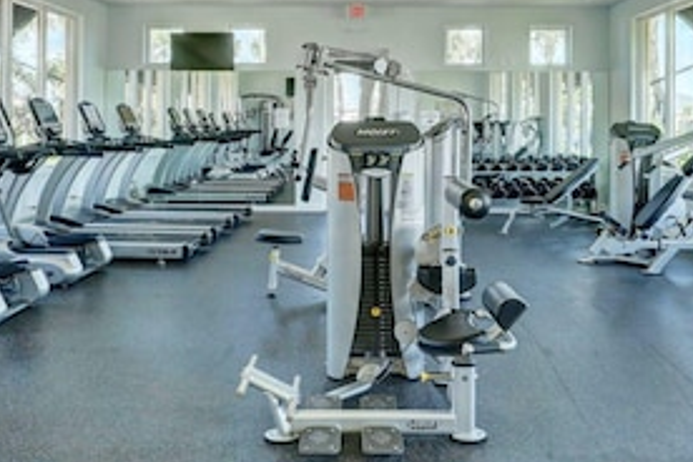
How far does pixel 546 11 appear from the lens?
9.91 m

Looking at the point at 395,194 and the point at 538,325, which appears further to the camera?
the point at 538,325

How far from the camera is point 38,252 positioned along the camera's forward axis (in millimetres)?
5743

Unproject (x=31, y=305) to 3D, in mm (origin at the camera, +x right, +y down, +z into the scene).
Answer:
(-2060, 454, 5091)

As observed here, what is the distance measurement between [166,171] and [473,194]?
7.15m

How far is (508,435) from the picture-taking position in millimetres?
3114

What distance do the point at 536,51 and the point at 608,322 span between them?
6103mm

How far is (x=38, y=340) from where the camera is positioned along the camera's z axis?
437cm

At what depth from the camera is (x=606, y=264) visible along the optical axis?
22.0 ft

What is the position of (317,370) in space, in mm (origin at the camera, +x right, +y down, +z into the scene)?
(-138, 659, 3857)

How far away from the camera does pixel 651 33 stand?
904 cm

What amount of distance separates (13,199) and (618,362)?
4.24 m

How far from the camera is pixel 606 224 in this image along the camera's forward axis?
706 cm

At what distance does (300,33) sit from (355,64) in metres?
5.91

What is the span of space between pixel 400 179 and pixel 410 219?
200 millimetres

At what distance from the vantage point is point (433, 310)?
357 centimetres

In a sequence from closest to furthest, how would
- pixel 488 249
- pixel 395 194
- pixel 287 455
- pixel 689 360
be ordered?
pixel 287 455 < pixel 395 194 < pixel 689 360 < pixel 488 249

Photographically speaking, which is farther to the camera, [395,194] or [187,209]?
[187,209]

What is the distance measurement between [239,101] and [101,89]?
195 cm

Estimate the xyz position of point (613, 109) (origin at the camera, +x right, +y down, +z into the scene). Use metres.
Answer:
(3.60, -1.66, 9.96)

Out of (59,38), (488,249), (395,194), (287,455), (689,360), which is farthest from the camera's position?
(59,38)

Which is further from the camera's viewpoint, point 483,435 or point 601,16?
point 601,16

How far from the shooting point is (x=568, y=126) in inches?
406
